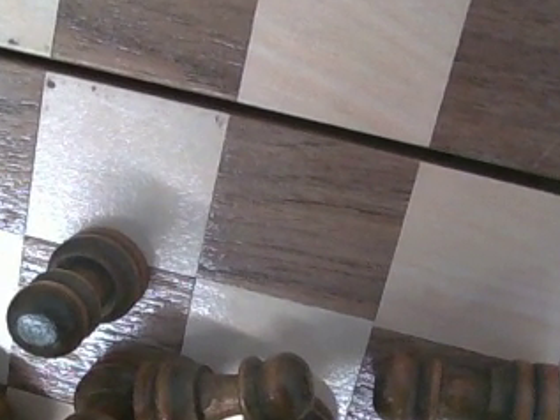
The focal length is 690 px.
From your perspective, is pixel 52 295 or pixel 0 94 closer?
pixel 52 295

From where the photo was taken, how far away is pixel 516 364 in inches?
4.22

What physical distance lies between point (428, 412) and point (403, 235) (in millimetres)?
28

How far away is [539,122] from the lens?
0.106 metres

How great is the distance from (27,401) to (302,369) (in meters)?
0.053

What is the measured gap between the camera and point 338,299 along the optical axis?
11.4 cm

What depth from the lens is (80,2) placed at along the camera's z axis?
0.356ft

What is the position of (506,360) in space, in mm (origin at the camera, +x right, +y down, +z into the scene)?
(37, 25, 113)

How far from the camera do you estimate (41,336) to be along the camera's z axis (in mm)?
92

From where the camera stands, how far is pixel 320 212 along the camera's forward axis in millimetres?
111

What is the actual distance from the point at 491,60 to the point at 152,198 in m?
0.057

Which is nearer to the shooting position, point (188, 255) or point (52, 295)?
point (52, 295)

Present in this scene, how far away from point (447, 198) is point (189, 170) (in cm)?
4.1

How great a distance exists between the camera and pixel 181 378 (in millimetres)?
110

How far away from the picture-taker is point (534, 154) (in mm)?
107

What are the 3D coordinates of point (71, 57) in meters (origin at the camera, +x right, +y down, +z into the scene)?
(-0.033, -0.024, 0.110)

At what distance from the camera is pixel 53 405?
123 mm

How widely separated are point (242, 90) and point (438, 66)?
3.0 centimetres

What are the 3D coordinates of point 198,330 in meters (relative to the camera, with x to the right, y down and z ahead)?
(-0.014, 0.021, 0.117)
